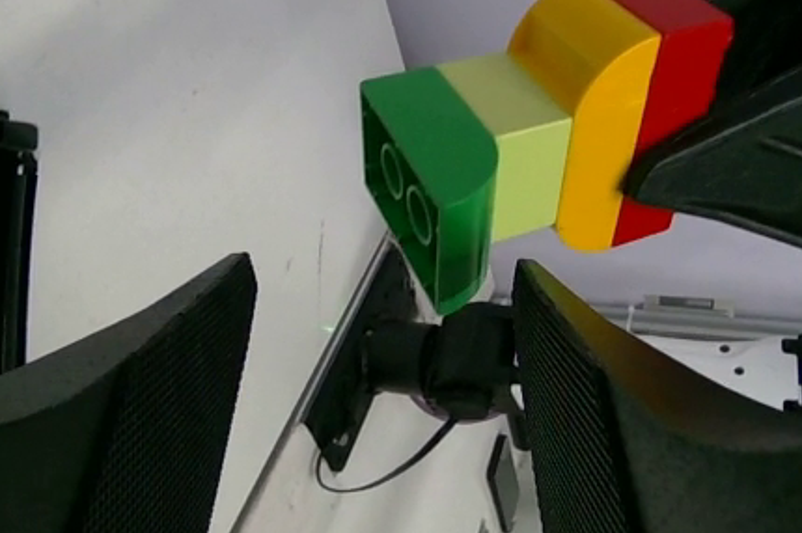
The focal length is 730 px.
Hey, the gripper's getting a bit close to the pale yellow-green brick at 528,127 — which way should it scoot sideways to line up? right
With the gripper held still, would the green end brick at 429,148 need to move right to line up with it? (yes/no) No
